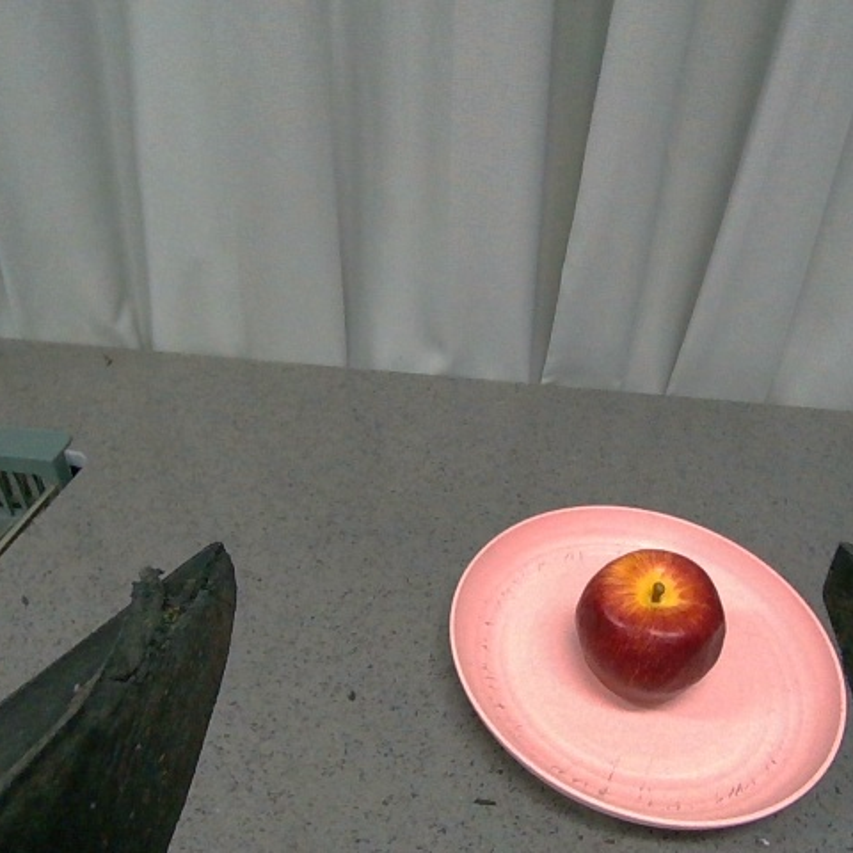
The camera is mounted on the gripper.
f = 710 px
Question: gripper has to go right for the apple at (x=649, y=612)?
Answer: Yes

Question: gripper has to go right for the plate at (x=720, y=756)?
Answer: Yes

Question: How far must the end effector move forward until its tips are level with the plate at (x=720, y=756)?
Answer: Around 165 mm

